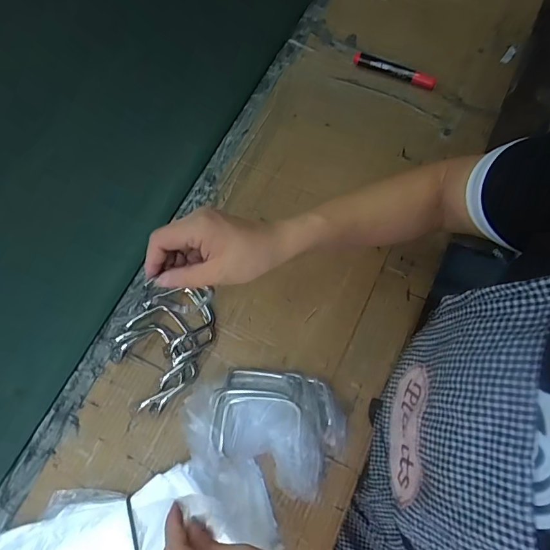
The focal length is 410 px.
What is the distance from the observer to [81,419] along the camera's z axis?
18.88 inches

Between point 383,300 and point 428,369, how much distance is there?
0.598 ft

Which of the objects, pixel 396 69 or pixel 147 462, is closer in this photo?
pixel 147 462

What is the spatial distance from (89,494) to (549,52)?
927mm

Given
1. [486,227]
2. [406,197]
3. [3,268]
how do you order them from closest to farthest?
[486,227], [406,197], [3,268]

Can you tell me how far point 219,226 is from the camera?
14.20 inches

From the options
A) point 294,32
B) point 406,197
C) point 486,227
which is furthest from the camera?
point 294,32

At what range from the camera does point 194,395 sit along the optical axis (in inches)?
18.20

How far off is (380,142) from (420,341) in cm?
33.0

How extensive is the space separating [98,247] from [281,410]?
0.381 m

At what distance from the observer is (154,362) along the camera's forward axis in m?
0.503

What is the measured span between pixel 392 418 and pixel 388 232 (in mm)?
190

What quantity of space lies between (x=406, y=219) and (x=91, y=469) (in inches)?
17.46

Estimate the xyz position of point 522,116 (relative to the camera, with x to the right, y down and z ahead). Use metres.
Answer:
(0.481, -0.308, 0.795)

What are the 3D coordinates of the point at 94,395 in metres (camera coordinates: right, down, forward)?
(-0.214, 0.144, 0.488)

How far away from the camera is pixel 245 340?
510 mm

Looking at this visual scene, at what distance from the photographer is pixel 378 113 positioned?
609 millimetres

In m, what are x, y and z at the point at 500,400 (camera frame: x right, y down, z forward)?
(0.144, 0.080, 0.261)

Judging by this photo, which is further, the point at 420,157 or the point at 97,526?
the point at 420,157

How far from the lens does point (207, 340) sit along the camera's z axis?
502 millimetres

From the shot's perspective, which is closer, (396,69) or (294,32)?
(396,69)

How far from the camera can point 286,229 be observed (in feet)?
1.286

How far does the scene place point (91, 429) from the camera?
1.563 ft
